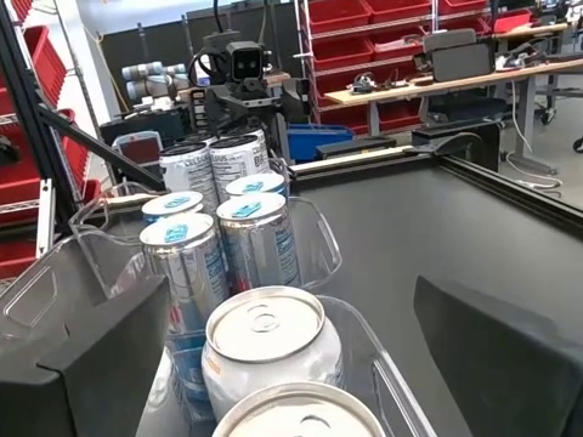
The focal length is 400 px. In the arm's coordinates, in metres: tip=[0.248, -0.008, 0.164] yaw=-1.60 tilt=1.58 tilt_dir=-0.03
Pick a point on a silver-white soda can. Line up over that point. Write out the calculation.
Silver-white soda can: at (294, 408)
Where the gripper would land: (317, 427)
Offset right in the image ≈ -0.006 m
Offset up in the image ≈ 0.009 m
Image right, in the arm's axes = (cos(yaw), sin(yaw)) = (cos(-1.60), sin(-1.60)) = (-0.029, -1.000)
Image up, in the arm's axes = (-sin(yaw), cos(yaw)) = (1.000, -0.029)
Move = offset right * image right + offset up * image up = -0.006 * (-0.029, -1.000) + 0.009 * (1.000, -0.029) = (0.009, 0.006) m
New position = tip + move = (0.248, -0.008) + (0.009, 0.006) = (0.257, -0.002) m
Length of the move = sqrt(0.009^2 + 0.006^2) = 0.011 m
Lined up already (within 0.02 m)? 0.011 < 0.02, so yes
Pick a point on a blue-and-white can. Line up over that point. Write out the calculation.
Blue-and-white can: at (256, 226)
Where the gripper would land: (317, 427)
Offset right in the image ≈ -0.017 m
Offset up in the image ≈ 0.161 m
Image right, in the arm's axes = (cos(yaw), sin(yaw)) = (cos(-1.60), sin(-1.60)) = (-0.029, -1.000)
Image up, in the arm's axes = (-sin(yaw), cos(yaw)) = (1.000, -0.029)
Move = offset right * image right + offset up * image up = -0.017 * (-0.029, -1.000) + 0.161 * (1.000, -0.029) = (0.161, 0.012) m
New position = tip + move = (0.248, -0.008) + (0.161, 0.012) = (0.409, 0.004) m
Length of the move = sqrt(0.161^2 + 0.012^2) = 0.161 m
Lined up already (within 0.02 m)? 0.161 >= 0.02, so no
